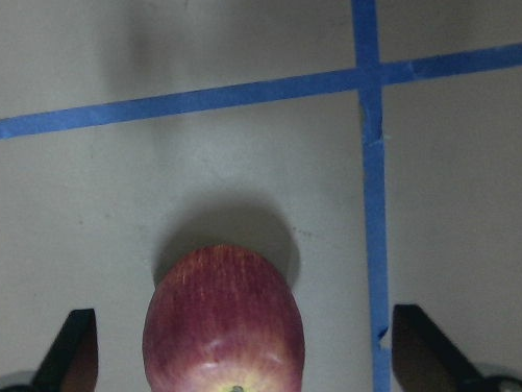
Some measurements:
Input: How distant is the red apple from the gripper fingertips? (in millimetres) A rough figure will do. Write numbers in words.
Output: sixteen millimetres
